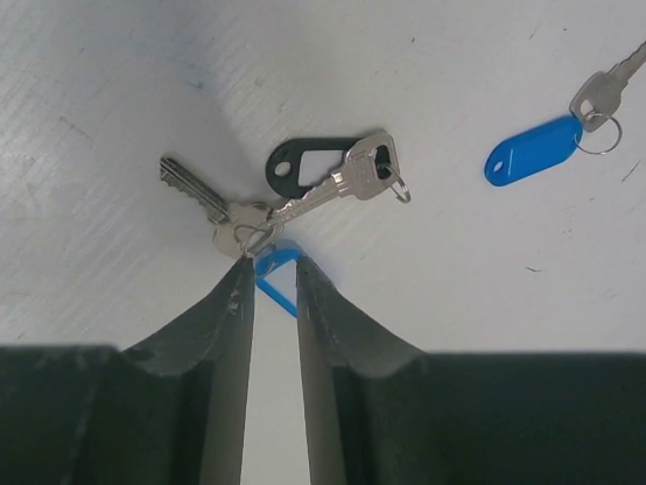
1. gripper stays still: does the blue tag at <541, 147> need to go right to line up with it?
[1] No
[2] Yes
[1]
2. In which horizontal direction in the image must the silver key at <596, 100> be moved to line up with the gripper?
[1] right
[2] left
[2]
